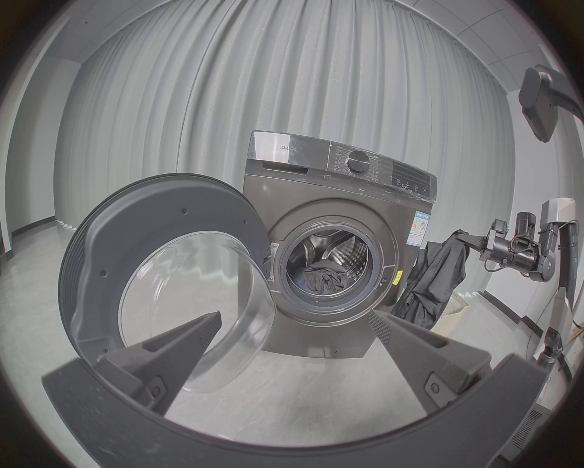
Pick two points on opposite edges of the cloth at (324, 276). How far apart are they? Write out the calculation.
Physical size ≈ 17.8 cm
Edges: (306, 284), (345, 269)
Size in pixels = √((345 − 306)² + (284 − 269)²) = 42 px
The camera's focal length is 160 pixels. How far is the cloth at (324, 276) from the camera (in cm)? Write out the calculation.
Distance from the camera = focal length × physical size / size in pixels = 160 × 17.8 / 42 = 67.8 cm
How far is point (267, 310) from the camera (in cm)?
33.2
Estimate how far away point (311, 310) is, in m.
0.530
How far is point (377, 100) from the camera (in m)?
0.721
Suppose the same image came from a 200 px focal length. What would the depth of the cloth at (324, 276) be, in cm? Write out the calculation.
Distance from the camera = focal length × physical size / size in pixels = 200 × 17.8 / 42 = 84.8 cm
